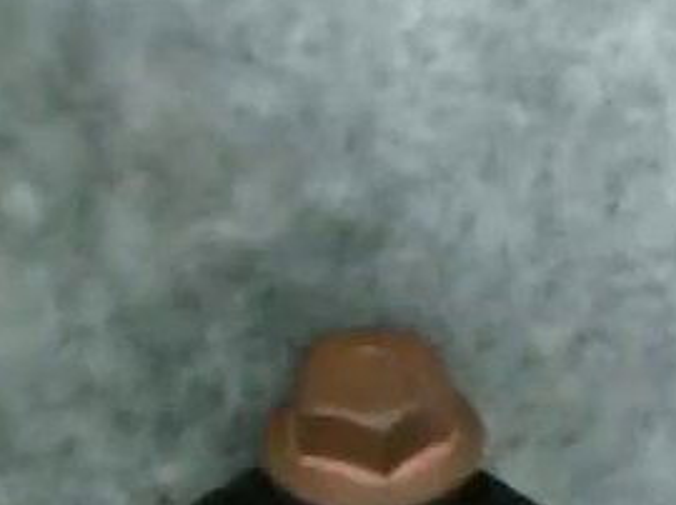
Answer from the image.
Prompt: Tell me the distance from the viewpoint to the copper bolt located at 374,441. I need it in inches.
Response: 4.1 in.

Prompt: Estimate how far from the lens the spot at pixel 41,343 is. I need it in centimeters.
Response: 10.9 cm.

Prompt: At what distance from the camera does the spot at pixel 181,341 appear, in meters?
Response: 0.110 m.

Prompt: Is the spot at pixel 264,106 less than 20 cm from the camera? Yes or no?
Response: Yes.

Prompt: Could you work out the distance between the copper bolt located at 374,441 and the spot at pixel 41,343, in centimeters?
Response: 3.3 cm.

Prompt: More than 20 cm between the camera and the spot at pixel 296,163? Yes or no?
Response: No.

